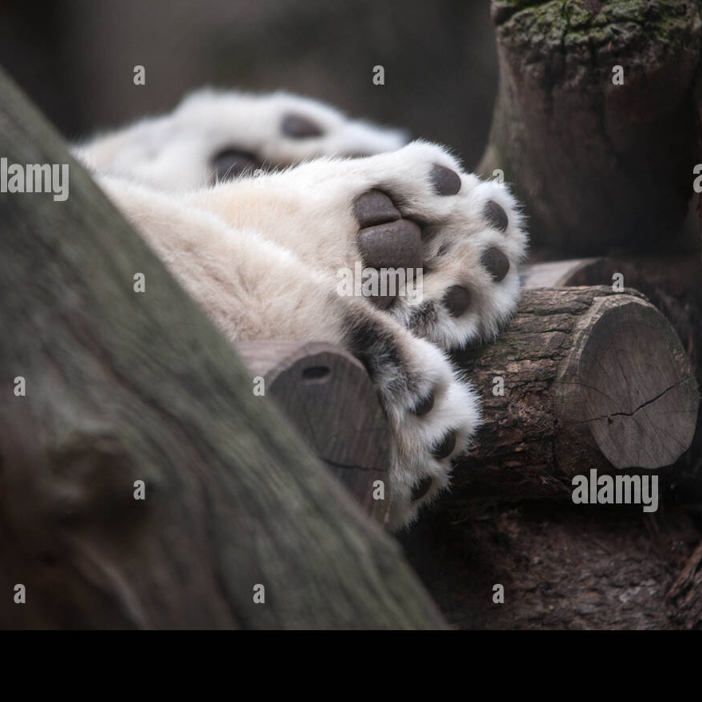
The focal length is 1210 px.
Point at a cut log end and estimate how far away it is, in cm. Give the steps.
Pixel: (628, 388)
Opposite edges: (625, 295), (628, 465)
Size in the image = √((628 - 625)² + (465 - 295)²) = 170 px
True size ≈ 12.5 cm
Depth = focal length · true size / size in the image = 1210 · 12.5 / 170 = 89.0 cm
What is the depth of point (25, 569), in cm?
55.8
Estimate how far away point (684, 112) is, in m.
1.01
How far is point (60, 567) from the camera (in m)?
0.56
